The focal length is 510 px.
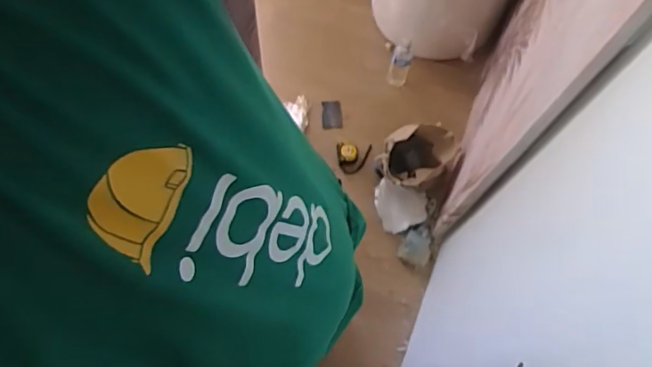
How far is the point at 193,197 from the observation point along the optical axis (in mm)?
250

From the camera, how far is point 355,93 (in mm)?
1684

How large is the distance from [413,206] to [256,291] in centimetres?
126.3

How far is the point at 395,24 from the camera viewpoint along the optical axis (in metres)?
1.715

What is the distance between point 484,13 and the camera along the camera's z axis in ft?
4.956

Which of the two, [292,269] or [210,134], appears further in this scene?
[292,269]

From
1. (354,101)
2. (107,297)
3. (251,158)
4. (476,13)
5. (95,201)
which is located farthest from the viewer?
(354,101)

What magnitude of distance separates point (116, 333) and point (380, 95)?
4.909 feet

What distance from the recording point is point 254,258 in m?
0.324

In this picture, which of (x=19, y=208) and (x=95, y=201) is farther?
(x=95, y=201)

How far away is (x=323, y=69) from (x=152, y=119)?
5.101 feet

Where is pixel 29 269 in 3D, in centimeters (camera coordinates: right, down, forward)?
(-11.3, 3.3, 19.5)

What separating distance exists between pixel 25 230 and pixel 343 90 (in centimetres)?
154.6

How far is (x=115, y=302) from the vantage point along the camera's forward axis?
0.238 m

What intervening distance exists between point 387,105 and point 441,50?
0.260 m

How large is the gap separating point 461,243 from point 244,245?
1.033 m

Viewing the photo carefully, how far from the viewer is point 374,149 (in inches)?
64.21

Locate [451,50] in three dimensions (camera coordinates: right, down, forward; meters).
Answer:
(0.409, -0.435, 1.672)

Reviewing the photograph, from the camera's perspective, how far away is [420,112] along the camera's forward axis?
5.462 feet

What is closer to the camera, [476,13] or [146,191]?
[146,191]

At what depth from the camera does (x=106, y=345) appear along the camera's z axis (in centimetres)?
25.5

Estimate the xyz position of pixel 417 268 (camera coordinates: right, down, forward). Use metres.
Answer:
(0.264, 0.246, 1.483)

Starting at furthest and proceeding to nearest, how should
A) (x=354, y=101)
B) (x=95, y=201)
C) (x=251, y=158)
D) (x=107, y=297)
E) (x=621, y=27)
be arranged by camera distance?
(x=354, y=101)
(x=621, y=27)
(x=251, y=158)
(x=107, y=297)
(x=95, y=201)
